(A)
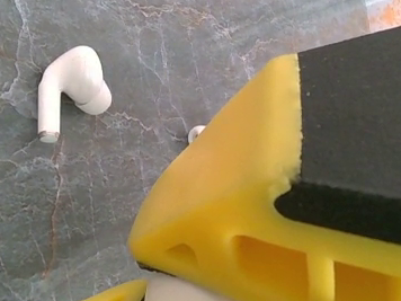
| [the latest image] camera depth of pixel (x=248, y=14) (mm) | 273 |
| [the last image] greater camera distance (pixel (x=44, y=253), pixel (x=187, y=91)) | pixel (x=187, y=91) |
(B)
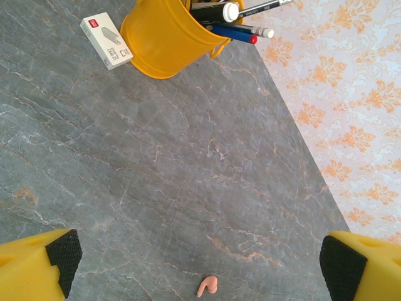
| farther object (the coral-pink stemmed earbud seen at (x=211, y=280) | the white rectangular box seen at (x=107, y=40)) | coral-pink stemmed earbud |
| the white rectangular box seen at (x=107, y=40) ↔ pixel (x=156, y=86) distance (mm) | 78 |
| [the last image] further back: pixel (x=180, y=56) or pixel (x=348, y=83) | pixel (x=348, y=83) |
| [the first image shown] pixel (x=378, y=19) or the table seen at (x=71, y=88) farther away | pixel (x=378, y=19) |
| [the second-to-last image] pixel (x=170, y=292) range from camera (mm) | 68 |
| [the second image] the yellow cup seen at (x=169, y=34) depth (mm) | 243 |
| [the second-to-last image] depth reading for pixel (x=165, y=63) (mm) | 194 |
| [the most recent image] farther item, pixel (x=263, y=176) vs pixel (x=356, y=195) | pixel (x=356, y=195) |
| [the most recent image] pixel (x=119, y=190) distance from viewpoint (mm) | 273 |
